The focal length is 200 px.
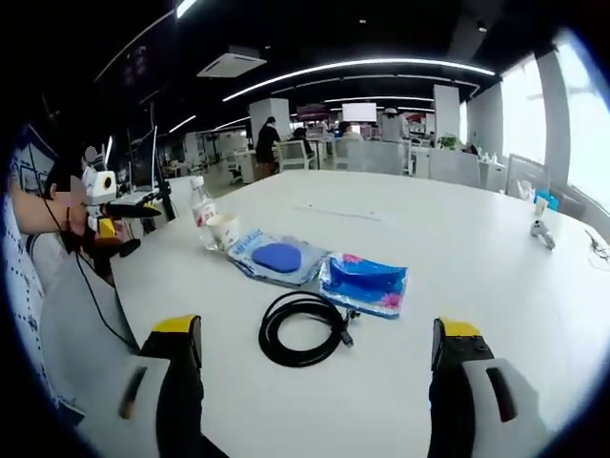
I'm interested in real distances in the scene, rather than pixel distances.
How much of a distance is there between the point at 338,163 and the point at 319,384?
2.832 meters

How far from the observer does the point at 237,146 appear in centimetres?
541.5

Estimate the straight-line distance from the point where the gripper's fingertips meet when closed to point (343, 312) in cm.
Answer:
15.6

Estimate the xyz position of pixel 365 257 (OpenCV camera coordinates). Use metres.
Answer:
(0.101, 0.049, 0.383)

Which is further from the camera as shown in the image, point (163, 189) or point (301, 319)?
point (163, 189)

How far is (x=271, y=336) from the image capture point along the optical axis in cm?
22.9

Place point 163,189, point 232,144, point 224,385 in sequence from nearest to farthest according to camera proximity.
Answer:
point 224,385
point 163,189
point 232,144

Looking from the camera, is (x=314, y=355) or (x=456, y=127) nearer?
(x=314, y=355)

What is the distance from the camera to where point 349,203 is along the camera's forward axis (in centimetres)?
65.2

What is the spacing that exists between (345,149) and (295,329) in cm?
274.8

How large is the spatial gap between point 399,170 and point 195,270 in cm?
163.6

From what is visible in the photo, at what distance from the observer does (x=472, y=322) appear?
0.203 m

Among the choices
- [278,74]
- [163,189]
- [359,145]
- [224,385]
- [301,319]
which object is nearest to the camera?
[224,385]

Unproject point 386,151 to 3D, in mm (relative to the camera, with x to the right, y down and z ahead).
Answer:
(617, -686, 1534)

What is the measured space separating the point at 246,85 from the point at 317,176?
15.176 feet

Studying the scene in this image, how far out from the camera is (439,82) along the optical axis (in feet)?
11.012

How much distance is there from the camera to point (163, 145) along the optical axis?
4352 millimetres

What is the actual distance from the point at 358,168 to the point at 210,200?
148.7 centimetres

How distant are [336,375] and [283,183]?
0.908 metres

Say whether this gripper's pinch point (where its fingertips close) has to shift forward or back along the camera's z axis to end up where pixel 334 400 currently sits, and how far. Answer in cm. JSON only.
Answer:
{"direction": "forward", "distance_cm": 2.7}

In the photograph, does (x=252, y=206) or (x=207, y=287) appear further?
(x=252, y=206)

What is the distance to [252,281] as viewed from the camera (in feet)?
1.127

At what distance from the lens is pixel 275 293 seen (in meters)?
0.314

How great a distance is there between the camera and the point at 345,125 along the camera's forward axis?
3002 millimetres

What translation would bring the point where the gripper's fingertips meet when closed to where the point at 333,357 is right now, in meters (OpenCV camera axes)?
(0.012, 0.094, 0.078)

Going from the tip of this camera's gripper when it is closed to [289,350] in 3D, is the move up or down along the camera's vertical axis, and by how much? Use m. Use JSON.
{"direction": "down", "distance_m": 0.087}

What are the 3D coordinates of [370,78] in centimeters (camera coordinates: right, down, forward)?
(149.5, -406.1, 403.4)
